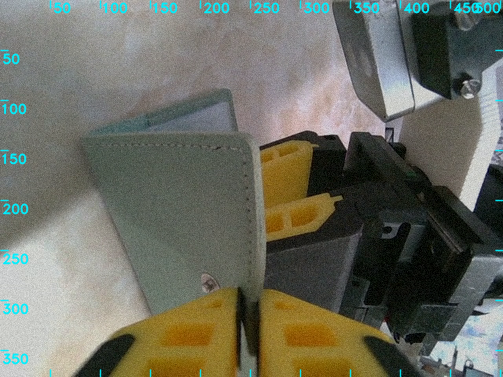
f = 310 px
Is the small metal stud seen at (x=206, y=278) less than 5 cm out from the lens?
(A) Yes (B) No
B
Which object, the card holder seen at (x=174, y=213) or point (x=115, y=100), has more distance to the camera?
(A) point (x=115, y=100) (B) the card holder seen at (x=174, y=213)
A
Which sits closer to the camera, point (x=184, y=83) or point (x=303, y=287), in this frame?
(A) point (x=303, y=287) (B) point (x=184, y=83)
A
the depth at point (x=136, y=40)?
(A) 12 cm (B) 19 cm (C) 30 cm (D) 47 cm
A
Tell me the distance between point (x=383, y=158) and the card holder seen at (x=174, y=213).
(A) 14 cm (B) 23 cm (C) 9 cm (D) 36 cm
C
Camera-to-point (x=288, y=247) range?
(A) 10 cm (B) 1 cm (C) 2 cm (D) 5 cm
A
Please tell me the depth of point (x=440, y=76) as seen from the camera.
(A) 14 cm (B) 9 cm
B
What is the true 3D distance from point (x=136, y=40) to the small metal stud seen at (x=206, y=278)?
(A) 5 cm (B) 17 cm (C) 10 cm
C
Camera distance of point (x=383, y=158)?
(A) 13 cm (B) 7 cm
A
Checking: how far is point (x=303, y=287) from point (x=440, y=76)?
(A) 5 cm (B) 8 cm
B
